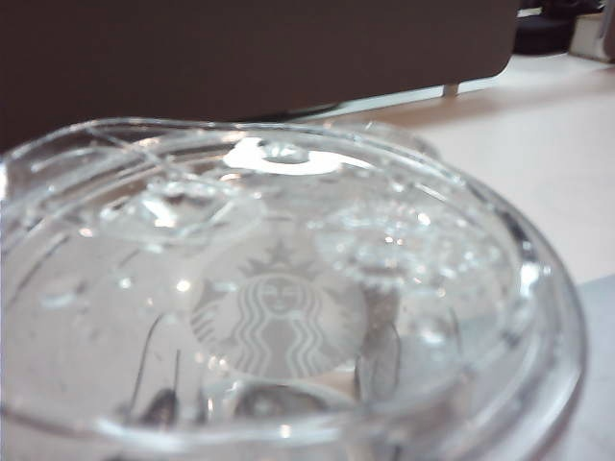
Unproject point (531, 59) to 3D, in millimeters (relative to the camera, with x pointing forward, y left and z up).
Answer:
(879, -433, 346)

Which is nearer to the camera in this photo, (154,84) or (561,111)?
(154,84)

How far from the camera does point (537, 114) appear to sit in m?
0.603

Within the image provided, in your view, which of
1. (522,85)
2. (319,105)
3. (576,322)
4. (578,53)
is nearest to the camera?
(576,322)

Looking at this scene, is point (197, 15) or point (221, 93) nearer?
point (197, 15)

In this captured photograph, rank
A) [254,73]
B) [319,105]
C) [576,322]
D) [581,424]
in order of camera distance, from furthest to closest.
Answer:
[319,105] → [254,73] → [576,322] → [581,424]

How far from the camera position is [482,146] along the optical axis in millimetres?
520

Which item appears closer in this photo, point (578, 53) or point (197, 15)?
point (197, 15)

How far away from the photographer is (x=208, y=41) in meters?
0.518

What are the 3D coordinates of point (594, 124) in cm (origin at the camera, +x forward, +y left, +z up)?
(56.4, -35.9, 13.8)

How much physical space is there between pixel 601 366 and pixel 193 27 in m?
0.503

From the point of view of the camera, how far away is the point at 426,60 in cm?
63.6

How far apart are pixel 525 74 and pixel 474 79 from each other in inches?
6.62

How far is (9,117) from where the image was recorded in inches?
19.09

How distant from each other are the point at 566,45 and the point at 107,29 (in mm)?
852

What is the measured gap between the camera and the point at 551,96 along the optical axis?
667 mm

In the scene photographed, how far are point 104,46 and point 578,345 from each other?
0.520 metres

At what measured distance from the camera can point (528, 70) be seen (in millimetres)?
801

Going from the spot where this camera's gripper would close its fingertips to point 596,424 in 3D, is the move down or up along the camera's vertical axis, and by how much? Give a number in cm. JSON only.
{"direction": "down", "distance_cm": 4.8}

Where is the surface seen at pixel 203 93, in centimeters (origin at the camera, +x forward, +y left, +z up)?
(54.7, 14.1, 17.3)

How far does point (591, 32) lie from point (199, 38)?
0.736 meters

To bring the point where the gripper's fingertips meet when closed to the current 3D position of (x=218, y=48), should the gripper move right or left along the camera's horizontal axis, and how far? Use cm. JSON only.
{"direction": "left", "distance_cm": 10.7}

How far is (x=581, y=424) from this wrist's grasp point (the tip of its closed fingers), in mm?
167

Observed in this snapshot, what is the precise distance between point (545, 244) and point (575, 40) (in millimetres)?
734

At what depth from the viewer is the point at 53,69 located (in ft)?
1.563

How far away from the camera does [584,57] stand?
848 millimetres

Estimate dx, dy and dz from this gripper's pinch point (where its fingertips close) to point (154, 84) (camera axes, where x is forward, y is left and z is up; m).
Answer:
(0.426, 0.183, 0.212)
